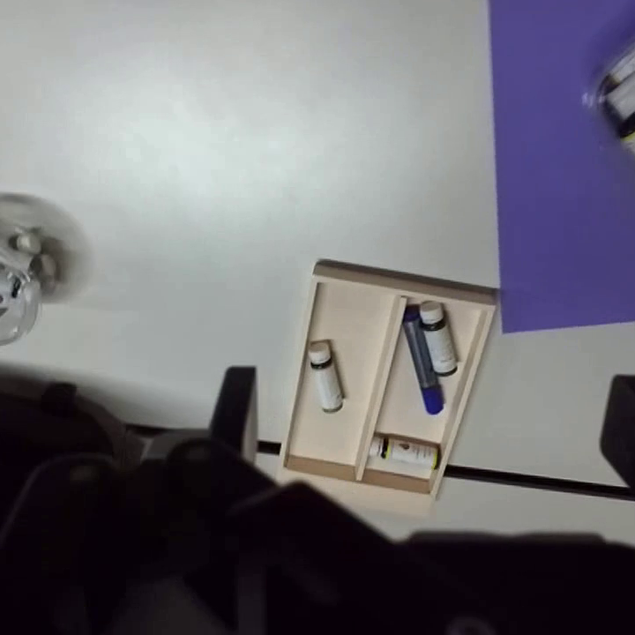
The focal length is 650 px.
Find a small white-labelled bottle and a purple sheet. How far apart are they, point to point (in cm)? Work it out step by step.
Small white-labelled bottle: pixel (437, 332), depth ~ 64.4 cm
Purple sheet: pixel (605, 265), depth ~ 61.8 cm
Offset across the image ~ 16.8 cm
Depth offset = 64.4 - 61.8 = 2.6 cm
Distance = sqrt(offset across the image**2 + depth offset**2) = sqrt(16.8**2 + 2.6**2) = 17.0 cm
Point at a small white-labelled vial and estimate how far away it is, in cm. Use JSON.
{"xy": [331, 399], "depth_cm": 69.5}
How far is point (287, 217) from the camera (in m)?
0.626
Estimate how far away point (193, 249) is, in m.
0.651
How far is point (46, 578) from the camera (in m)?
0.084
